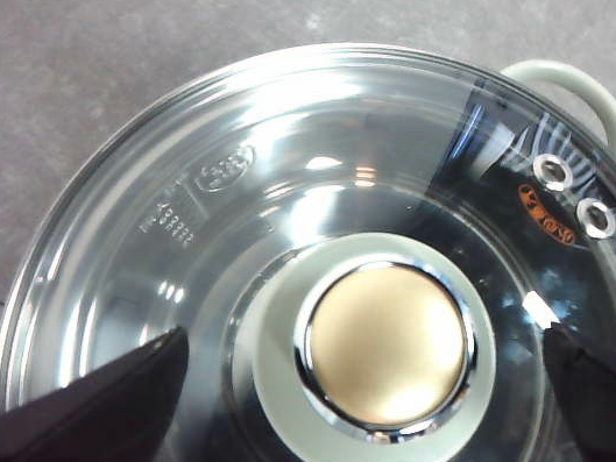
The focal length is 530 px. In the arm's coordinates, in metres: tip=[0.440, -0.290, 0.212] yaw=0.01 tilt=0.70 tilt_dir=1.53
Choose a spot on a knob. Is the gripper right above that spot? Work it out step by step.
Knob: at (382, 352)
Spot straight below the gripper: (367, 341)
Gap right in the picture ≈ 0.004 m
Gap up in the picture ≈ -0.002 m
Picture right, in the arm's axes = (cos(yaw), sin(yaw)) = (cos(0.01), sin(0.01)) = (1.000, 0.010)
Picture up, in the arm's axes = (-sin(yaw), cos(yaw)) = (-0.010, 1.000)
Move = gap right × picture right + gap up × picture up = 0.004 × (1.000, 0.010) + (-0.002) × (-0.010, 1.000) = (0.004, -0.002) m
Goal = tip + move = (0.440, -0.290) + (0.004, -0.002) = (0.444, -0.292) m
Distance to move = √(0.004² + (-0.002)²) = 0.004 m
Lined up (within 0.02 m)? 0.004 < 0.02, so yes
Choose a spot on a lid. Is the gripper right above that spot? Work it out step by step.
Lid: at (220, 222)
Spot straight below the gripper: (367, 341)
Gap right in the picture ≈ -0.059 m
Gap up in the picture ≈ 0.063 m
Picture right, in the arm's axes = (cos(yaw), sin(yaw)) = (cos(0.01), sin(0.01)) = (1.000, 0.010)
Picture up, in the arm's axes = (-sin(yaw), cos(yaw)) = (-0.010, 1.000)
Move = gap right × picture right + gap up × picture up = -0.059 × (1.000, 0.010) + 0.063 × (-0.010, 1.000) = (-0.060, 0.062) m
Goal = tip + move = (0.440, -0.290) + (-0.060, 0.062) = (0.380, -0.228) m
Distance to move = √((-0.060)² + 0.062²) = 0.086 m
Lined up (within 0.02 m)? 0.086 ≥ 0.02, so no
